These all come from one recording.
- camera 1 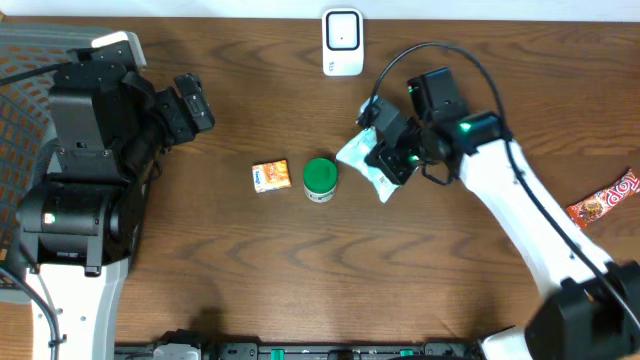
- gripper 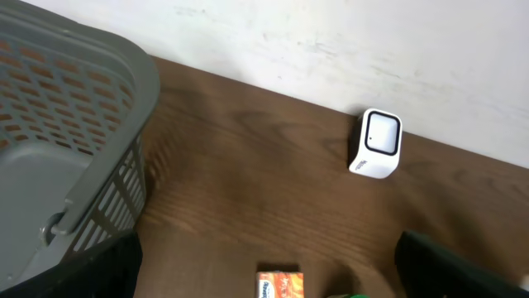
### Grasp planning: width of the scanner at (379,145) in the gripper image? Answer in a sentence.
The scanner at (379,145) in the gripper image is approximately 100 millimetres in width.

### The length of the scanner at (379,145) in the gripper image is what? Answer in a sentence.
Judging from the image, the scanner at (379,145) in the gripper image is about 142 millimetres long.

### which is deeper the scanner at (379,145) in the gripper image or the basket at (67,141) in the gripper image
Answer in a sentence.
Given the scanner at (379,145) in the gripper image and the basket at (67,141) in the gripper image, the farther one from the lens is the scanner.

